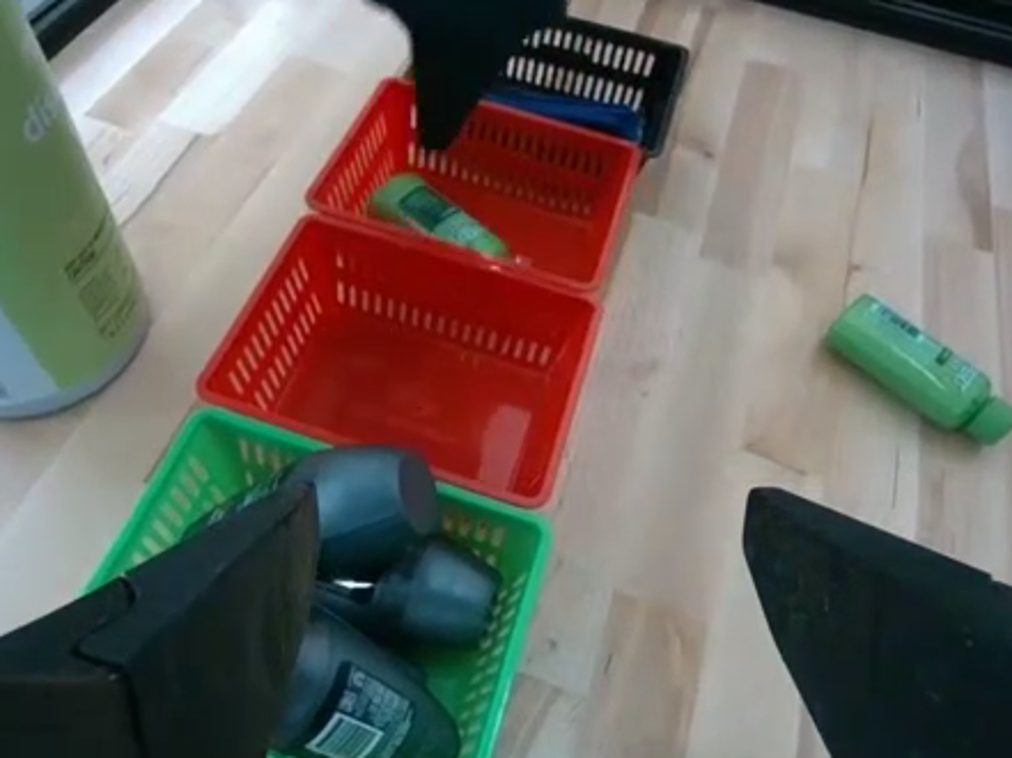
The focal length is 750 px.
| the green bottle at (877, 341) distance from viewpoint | 15.2 inches. |
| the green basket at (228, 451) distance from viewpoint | 12.3 inches. |
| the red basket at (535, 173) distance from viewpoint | 17.1 inches. |
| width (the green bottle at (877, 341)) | 1.4 inches. |
